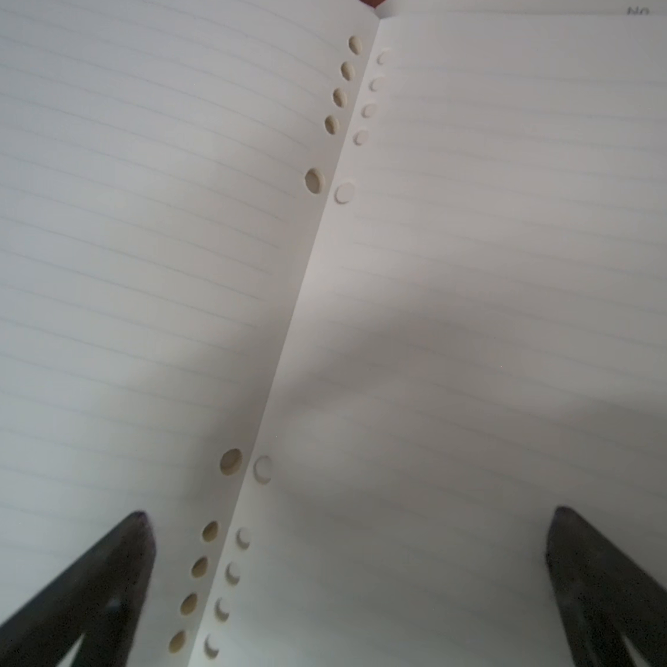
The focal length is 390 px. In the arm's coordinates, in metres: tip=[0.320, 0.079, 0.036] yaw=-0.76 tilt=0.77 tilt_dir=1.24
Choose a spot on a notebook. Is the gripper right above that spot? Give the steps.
Notebook: pixel (276, 267)
Where the gripper would land: (380, 515)
Offset right in the picture ≈ -0.030 m
Offset up in the picture ≈ 0.068 m
Picture right, in the arm's axes = (cos(yaw), sin(yaw)) = (cos(-0.76), sin(-0.76)) = (0.725, -0.689)
Picture up, in the arm's axes = (-sin(yaw), cos(yaw)) = (0.689, 0.725)
Move = offset right * picture right + offset up * picture up = -0.030 * (0.725, -0.689) + 0.068 * (0.689, 0.725) = (0.025, 0.070) m
New position = tip + move = (0.320, 0.079) + (0.025, 0.070) = (0.345, 0.149) m
Length of the move = sqrt(0.025^2 + 0.070^2) = 0.074 m
Lined up (within 0.02 m)? 0.074 >= 0.02, so no
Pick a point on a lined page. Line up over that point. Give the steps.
Lined page: pixel (612, 314)
Where the gripper would land: (380, 515)
Offset right in the picture ≈ 0.062 m
Offset up in the picture ≈ 0.051 m
Picture right, in the arm's axes = (cos(yaw), sin(yaw)) = (cos(-0.76), sin(-0.76)) = (0.725, -0.689)
Picture up, in the arm's axes = (-sin(yaw), cos(yaw)) = (0.689, 0.725)
Move = offset right * picture right + offset up * picture up = 0.062 * (0.725, -0.689) + 0.051 * (0.689, 0.725) = (0.080, -0.006) m
New position = tip + move = (0.320, 0.079) + (0.080, -0.006) = (0.400, 0.073) m
Length of the move = sqrt(0.080^2 + (-0.006)^2) = 0.080 m
Lined up to begin with (within 0.02 m)? 0.080 >= 0.02, so no
